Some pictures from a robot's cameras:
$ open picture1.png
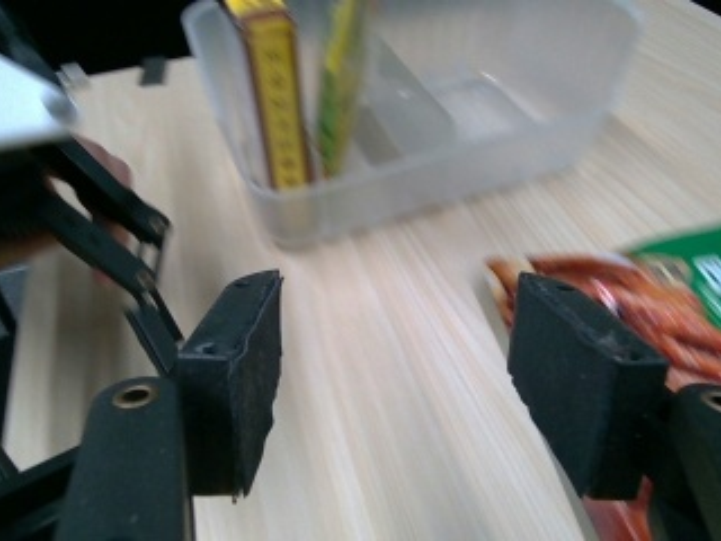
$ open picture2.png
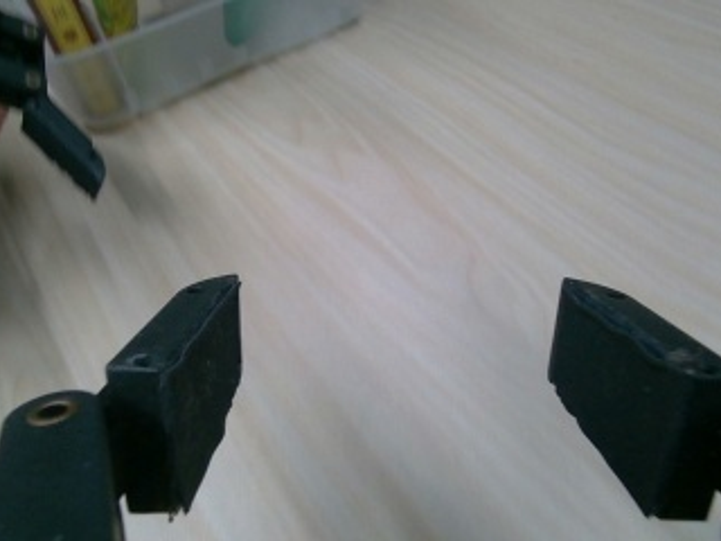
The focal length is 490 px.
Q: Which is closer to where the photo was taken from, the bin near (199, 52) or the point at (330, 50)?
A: The bin near (199, 52).
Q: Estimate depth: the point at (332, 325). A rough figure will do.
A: About 201 mm.
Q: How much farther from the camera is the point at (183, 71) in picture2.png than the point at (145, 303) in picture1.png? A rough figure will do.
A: 112 mm.
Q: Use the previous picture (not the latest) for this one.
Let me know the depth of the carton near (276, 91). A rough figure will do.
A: About 222 mm.
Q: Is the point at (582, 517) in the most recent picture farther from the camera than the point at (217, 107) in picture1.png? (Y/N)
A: N.
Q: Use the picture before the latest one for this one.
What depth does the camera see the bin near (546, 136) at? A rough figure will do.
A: About 285 mm.
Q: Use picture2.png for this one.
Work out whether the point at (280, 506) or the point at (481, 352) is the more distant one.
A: The point at (481, 352).
